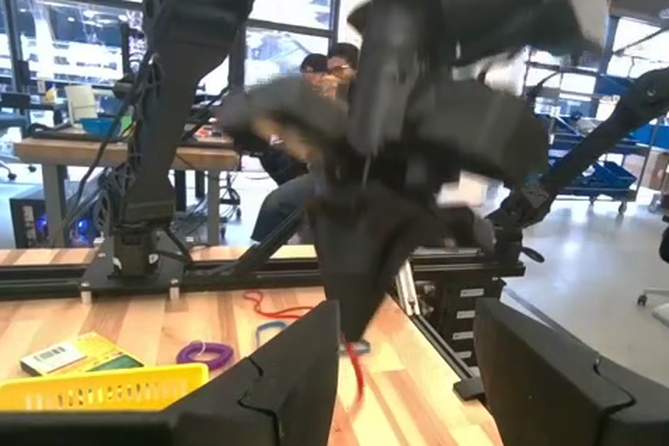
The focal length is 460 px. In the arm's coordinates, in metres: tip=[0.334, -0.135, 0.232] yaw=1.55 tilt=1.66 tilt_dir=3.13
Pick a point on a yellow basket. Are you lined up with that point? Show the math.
Yellow basket: at (146, 389)
Spot straight below the gripper: below the image
Gap right in the image: about -0.182 m
Gap up in the image: about 0.233 m
Image right, in the arm's axes = (cos(yaw), sin(yaw)) = (cos(1.55), sin(1.55)) = (0.021, 1.000)
Image up, in the arm's axes = (-sin(yaw), cos(yaw)) = (-1.000, 0.021)
Move = gap right * image right + gap up * image up = -0.182 * (0.021, 1.000) + 0.233 * (-1.000, 0.021) = (-0.237, -0.177) m
Target = tip + move = (0.334, -0.135) + (-0.237, -0.177) = (0.097, -0.312) m
Distance to move = sqrt((-0.237)^2 + (-0.177)^2) = 0.296 m
Lined up (within 0.02 m)? 0.296 >= 0.02, so no
